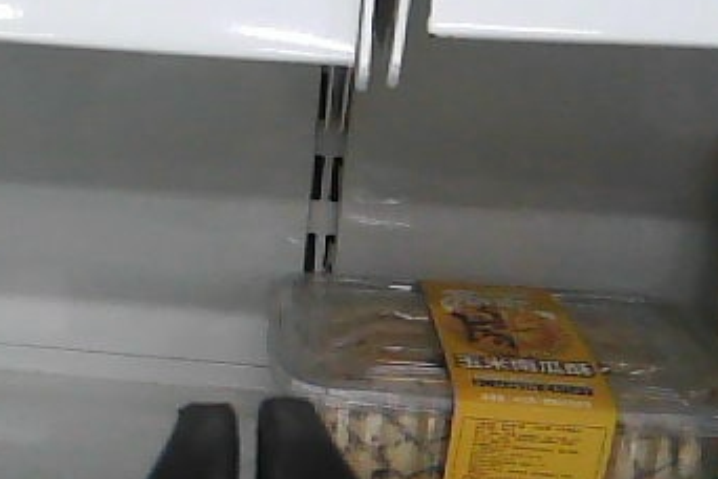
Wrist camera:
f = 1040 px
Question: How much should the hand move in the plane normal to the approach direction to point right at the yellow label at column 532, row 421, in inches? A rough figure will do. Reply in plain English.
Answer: The sideways and vertical offset from the gripper's axis to the yellow label at column 532, row 421 is 5 inches right and 7 inches down.

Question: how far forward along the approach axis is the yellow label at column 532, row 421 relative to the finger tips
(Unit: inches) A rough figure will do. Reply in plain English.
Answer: The along-axis distance from the fingertips to the yellow label at column 532, row 421 works out to 12 inches.

